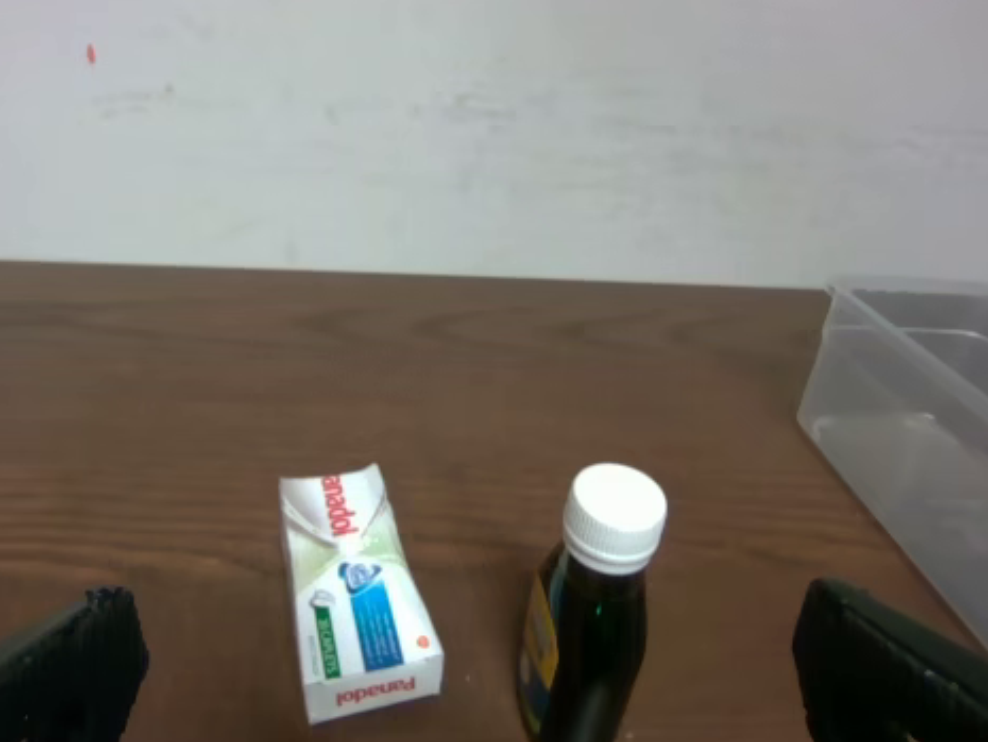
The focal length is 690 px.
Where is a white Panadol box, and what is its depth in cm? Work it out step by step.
Position in the image: (370, 651)
Endpoints: (293, 601), (413, 584)
Apparent span = √((413 - 293)² + (601 - 584)²) = 121 px
Physical span ≈ 4.7 cm
Depth = focal length × physical span / apparent span = 690 × 4.7 / 121 = 26.8 cm
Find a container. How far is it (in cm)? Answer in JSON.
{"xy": [965, 411], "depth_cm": 31.2}
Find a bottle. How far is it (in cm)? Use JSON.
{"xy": [583, 649], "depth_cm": 22.1}
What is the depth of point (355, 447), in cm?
40.3
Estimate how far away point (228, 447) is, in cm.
39.3
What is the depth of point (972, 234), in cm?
63.7
